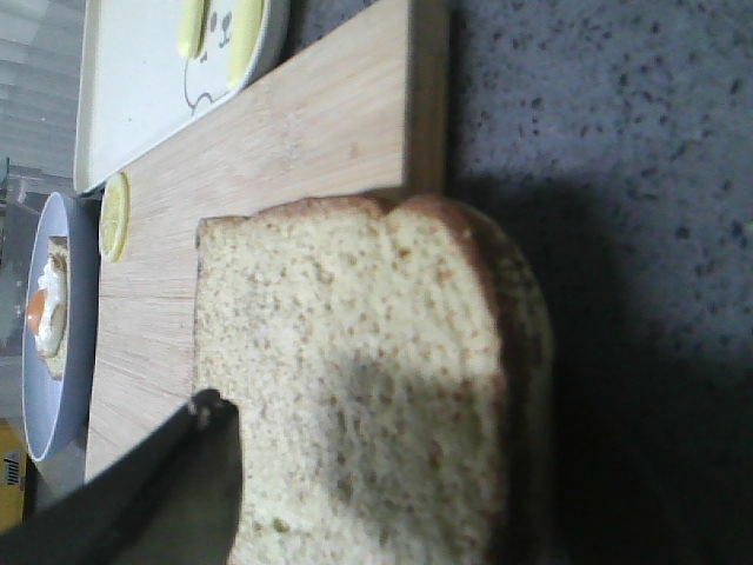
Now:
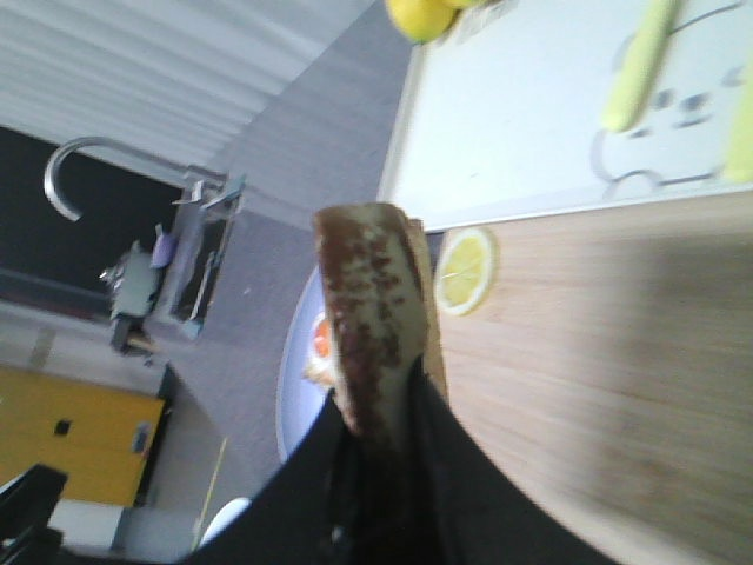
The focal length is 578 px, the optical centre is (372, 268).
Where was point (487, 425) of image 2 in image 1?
[129, 357]
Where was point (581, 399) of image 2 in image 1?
[167, 314]
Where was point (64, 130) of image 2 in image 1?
out of view
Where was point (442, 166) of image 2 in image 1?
[115, 114]
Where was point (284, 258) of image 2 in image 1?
[38, 237]
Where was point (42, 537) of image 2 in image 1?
out of view
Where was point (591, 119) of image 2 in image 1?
[182, 49]
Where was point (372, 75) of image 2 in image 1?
[76, 28]
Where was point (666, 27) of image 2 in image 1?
out of view
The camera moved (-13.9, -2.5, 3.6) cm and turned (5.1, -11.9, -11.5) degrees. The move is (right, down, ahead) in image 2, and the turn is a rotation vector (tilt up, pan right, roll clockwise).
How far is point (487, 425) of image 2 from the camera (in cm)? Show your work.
In image 1: (129, 357)
Lens distortion: small
Corrected for the turn = (129, 357) rotated by (-5.1, 11.9, 11.5) degrees = (241, 366)
Parallax in x = 241 - 487 = -246 px
Pixels from centre = 241 - 372 = -131 px
Depth = (focal length × move right - pixels from centre × move ahead) / parallax = (578 × (-13.9) - (-131) × 3.6) / (-246) = (-8034.2 - (-471.6)) / (-246) = -7562.6 / (-246) = 30.7 cm
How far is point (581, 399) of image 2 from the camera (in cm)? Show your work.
In image 1: (167, 314)
Lens distortion: small
Corrected for the turn = (167, 314) rotated by (-5.1, 11.9, 11.5) degrees = (283, 334)
Parallax in x = 283 - 581 = -298 px
Pixels from centre = 283 - 372 = -89 px
Depth = (focal length × move right - pixels from centre × move ahead) / parallax = (578 × (-13.9) - (-89) × 3.6) / (-298) = (-8034.2 - (-320.4)) / (-298) = -7713.8 / (-298) = 25.9 cm
